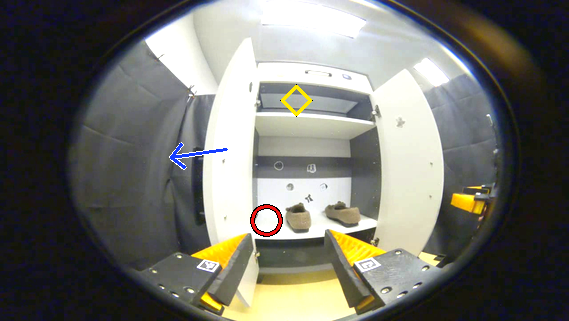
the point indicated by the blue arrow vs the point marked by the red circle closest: The point marked by the red circle.
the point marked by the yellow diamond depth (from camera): 25.4 inches.
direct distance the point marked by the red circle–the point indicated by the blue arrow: 36.4 inches.
